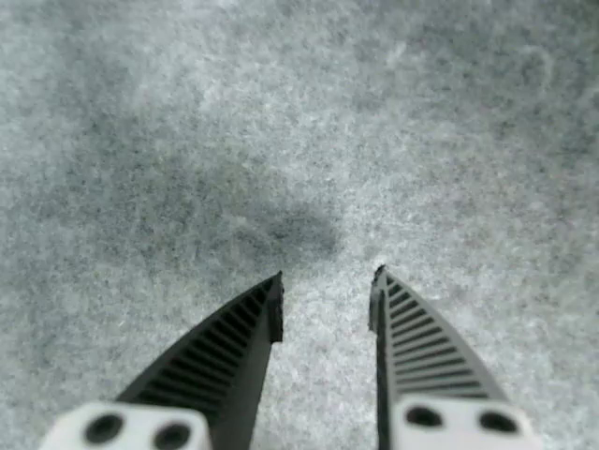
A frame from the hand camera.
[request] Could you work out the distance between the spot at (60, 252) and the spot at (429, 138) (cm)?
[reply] 14.4
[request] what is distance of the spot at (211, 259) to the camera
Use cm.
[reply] 15.3
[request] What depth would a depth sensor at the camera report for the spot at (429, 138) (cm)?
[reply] 14.0
